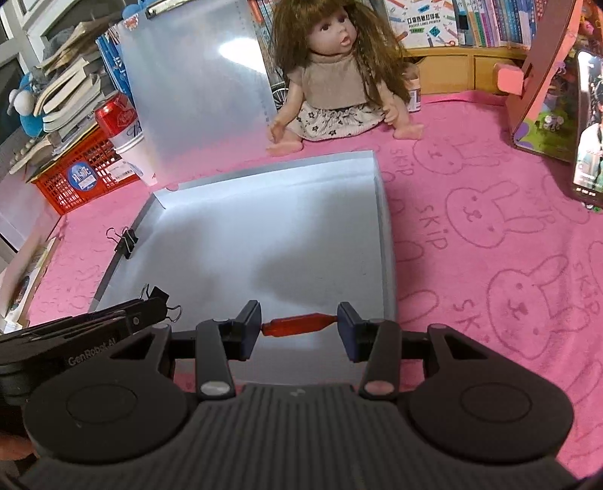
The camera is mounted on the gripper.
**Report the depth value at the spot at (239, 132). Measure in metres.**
The spot at (239, 132) appears at a camera distance of 0.390 metres.

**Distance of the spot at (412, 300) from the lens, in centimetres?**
Measured from the camera, the spot at (412, 300) is 19.8 centimetres away.

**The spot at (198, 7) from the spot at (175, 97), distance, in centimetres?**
Measured point to point, the spot at (198, 7) and the spot at (175, 97) are 15.5 centimetres apart.

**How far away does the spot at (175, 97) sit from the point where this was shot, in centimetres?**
The estimated depth of the spot at (175, 97) from the camera is 37.4 centimetres.

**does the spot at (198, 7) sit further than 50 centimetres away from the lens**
no

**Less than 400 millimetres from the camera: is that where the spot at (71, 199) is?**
no

